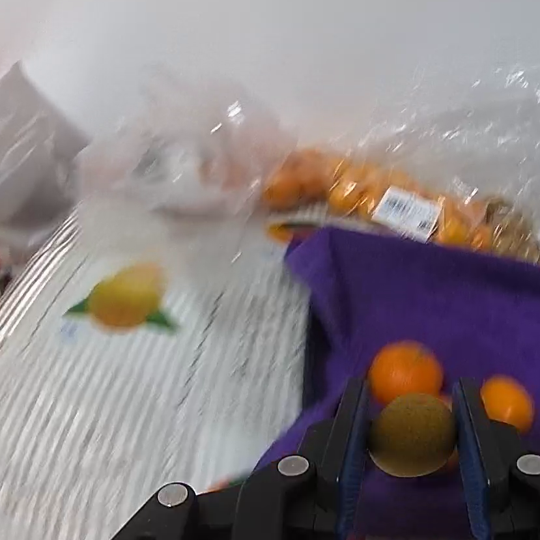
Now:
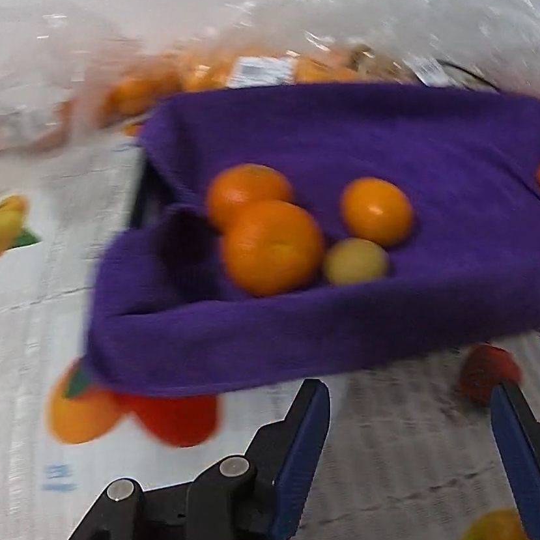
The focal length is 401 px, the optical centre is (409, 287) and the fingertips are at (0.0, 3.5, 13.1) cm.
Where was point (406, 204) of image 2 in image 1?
[529, 408]
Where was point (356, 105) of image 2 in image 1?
[491, 277]
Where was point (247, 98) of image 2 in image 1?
[399, 251]
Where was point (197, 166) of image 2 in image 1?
[351, 316]
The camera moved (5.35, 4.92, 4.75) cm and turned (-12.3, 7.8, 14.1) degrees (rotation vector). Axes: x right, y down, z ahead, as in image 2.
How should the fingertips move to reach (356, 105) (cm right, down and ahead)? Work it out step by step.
Match in image 1: (491, 277)
Lens distortion: too large to triangulate
Estimated depth: about 28.5 cm
Right of the camera: about -4.1 cm
Down from the camera: about -14.0 cm
From the fingertips = (right, down, depth) - fingertips = (-4.1, -14.0, 28.5) - (0.0, 3.5, 13.1) = (-4.1, -17.5, 15.4) cm
Is that point where the fingertips would close? no
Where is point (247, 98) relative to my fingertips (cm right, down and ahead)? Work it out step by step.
Match in image 1: (399, 251)
Lens distortion: too large to triangulate
Estimated depth: about 24.7 cm
Right of the camera: about -11.6 cm
Down from the camera: about -13.5 cm
From the fingertips = (right, down, depth) - fingertips = (-11.6, -13.5, 24.7) - (0.0, 3.5, 13.1) = (-11.6, -17.0, 11.6) cm
Is that point where the fingertips would close? no
